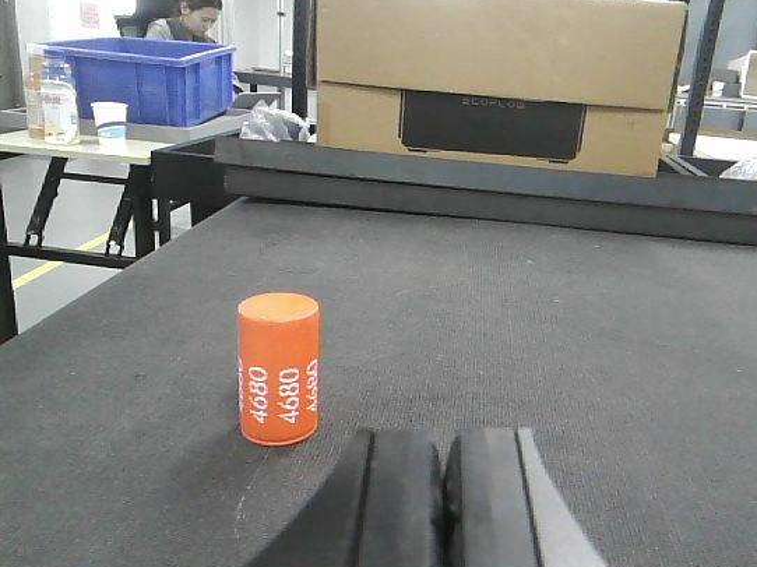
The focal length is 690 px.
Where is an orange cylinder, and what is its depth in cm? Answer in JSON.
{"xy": [277, 321], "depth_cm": 36.9}
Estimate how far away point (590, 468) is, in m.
0.40
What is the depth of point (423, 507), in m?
0.09
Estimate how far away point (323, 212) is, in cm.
89.2
